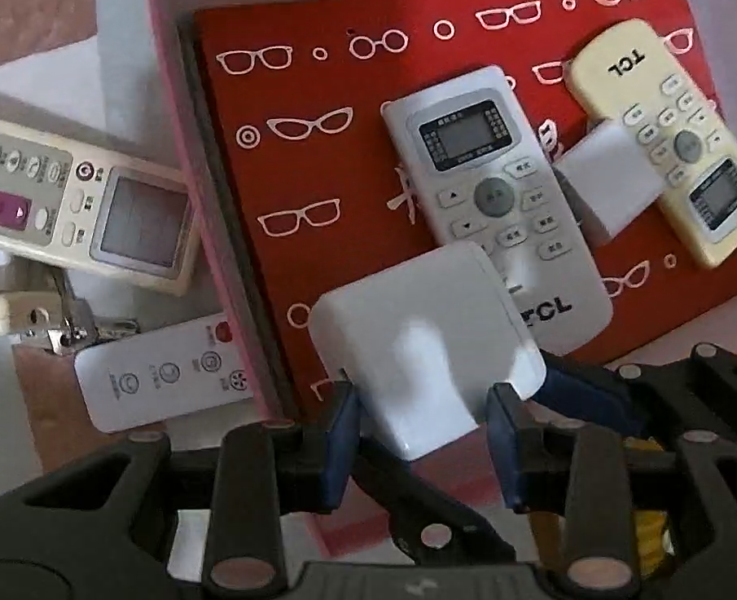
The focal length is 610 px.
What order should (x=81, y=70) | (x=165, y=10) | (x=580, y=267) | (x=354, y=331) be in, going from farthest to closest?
(x=81, y=70)
(x=580, y=267)
(x=165, y=10)
(x=354, y=331)

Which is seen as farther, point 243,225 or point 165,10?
point 243,225

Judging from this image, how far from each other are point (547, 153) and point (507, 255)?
0.200ft

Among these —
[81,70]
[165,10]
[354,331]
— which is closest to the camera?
[354,331]

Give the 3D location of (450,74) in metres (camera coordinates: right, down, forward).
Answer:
(0.036, -0.101, 0.259)

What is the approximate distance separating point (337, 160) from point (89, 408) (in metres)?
0.158

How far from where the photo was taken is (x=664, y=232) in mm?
267

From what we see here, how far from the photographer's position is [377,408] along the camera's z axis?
0.487 feet

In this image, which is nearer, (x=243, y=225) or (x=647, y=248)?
(x=243, y=225)

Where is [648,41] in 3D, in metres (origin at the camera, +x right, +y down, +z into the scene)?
(0.135, -0.124, 0.255)

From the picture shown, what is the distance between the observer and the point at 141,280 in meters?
0.244

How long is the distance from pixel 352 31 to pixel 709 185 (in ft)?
0.605

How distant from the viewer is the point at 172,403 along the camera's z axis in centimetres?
26.5

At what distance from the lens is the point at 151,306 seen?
0.266 meters

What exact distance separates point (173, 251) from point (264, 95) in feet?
0.247

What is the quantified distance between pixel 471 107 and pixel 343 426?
0.164m

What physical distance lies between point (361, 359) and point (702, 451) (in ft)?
0.283

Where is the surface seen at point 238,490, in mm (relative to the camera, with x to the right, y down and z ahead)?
(-19, 27, 82)

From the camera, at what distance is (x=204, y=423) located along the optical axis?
0.270m

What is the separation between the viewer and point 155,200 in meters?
0.244

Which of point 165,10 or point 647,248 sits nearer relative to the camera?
point 165,10

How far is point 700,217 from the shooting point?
0.257 meters

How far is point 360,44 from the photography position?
254 mm
